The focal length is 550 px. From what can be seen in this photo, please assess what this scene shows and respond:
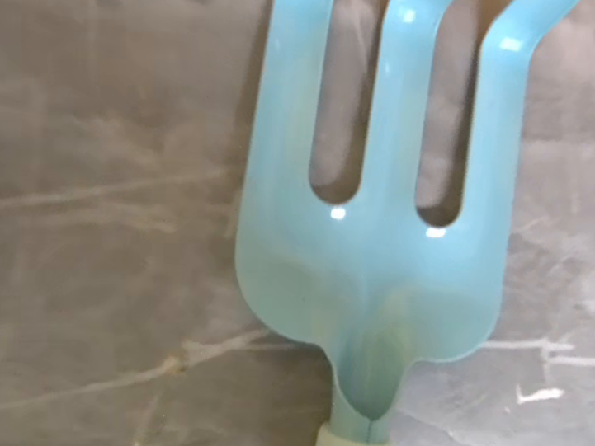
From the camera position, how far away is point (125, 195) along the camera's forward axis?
0.123 meters

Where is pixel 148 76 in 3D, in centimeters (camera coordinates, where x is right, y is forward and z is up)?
(-3.1, 12.4, 2.9)

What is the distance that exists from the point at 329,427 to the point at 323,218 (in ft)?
0.146

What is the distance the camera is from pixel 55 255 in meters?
0.120

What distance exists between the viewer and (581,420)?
14.1 cm

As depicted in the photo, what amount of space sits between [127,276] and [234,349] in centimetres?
2.8

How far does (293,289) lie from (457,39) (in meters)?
0.070

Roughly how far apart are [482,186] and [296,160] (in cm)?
4.5

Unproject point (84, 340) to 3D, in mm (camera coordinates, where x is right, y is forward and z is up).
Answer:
(-44, 120, -24)

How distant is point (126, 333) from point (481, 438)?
0.293ft

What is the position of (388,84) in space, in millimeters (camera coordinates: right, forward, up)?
(22, 129, 30)

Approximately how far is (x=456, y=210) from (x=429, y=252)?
0.015 meters

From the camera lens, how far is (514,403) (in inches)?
5.41

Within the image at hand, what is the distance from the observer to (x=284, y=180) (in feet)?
0.405

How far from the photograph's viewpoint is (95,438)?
12.0 cm

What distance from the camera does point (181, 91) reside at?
0.125 m

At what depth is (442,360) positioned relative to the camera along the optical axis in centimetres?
13.2

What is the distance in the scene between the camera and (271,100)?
12.3 cm
